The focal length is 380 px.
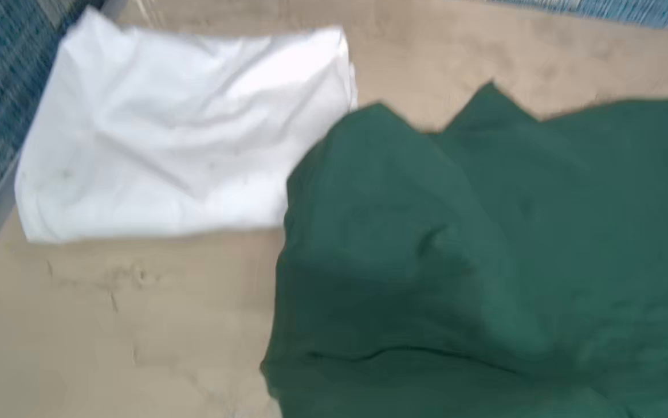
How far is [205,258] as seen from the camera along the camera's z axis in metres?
0.352

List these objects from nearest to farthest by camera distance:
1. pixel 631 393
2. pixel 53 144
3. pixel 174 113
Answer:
pixel 631 393
pixel 53 144
pixel 174 113

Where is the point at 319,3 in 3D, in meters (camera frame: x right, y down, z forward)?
(-0.013, -0.244, 0.522)

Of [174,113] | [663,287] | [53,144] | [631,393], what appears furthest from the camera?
[174,113]

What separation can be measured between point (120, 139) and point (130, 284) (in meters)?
0.129

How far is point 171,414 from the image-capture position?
292mm

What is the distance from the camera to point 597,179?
13.74 inches

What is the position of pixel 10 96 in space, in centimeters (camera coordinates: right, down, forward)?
(-33.2, -10.6, 46.3)

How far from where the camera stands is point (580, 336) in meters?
0.278

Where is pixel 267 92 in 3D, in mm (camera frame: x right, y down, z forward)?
(-63, -107, 411)

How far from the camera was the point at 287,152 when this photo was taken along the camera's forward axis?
1.153ft

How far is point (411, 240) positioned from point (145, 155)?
24.8 centimetres

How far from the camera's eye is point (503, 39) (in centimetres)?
48.9

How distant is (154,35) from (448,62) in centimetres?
32.1

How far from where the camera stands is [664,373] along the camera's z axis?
0.261 metres

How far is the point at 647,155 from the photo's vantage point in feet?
1.190

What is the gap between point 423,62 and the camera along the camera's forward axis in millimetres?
469

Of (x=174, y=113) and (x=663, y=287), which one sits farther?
(x=174, y=113)

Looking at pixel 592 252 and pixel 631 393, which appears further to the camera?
pixel 592 252

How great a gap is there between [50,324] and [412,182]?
12.00 inches

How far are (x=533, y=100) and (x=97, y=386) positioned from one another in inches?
19.56

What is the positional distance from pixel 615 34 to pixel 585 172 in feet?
0.895

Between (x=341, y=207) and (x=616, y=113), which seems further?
(x=616, y=113)
